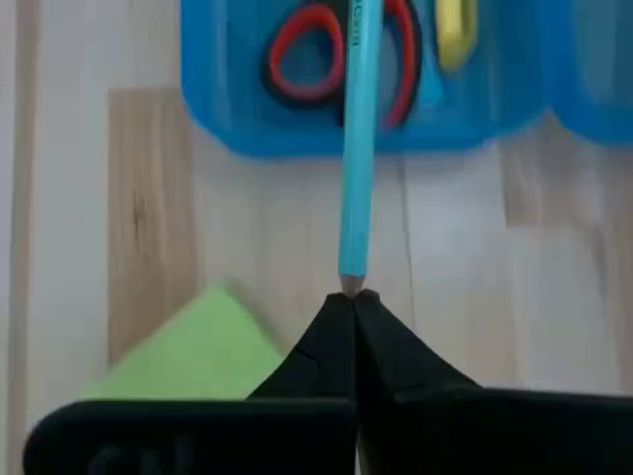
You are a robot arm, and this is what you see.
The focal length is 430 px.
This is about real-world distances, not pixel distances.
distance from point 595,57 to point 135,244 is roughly 8.8 in
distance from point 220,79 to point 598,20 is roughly 6.9 in
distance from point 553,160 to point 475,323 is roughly 3.2 in
